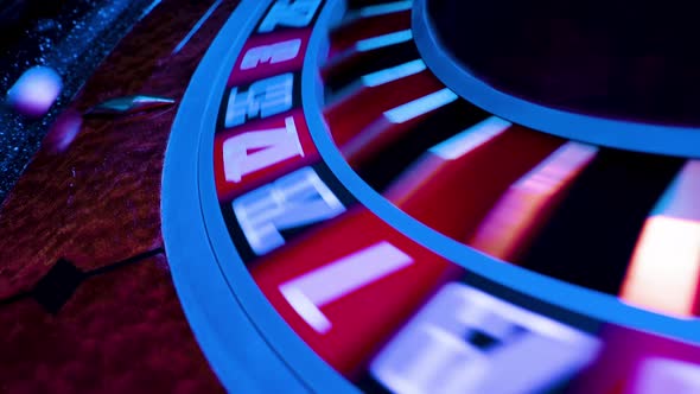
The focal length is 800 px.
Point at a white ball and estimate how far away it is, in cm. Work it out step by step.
Position in the image: (35, 91)
Endpoints: (13, 108), (57, 74)
Span in pixels = √((57 - 13)² + (108 - 74)²) = 56 px
True span ≈ 2.0 cm
Distance from the camera = focal length · true span / span in pixels = 800 · 2.0 / 56 = 28.6 cm
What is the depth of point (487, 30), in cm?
23.9
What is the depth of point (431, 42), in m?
0.258
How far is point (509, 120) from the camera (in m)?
0.226
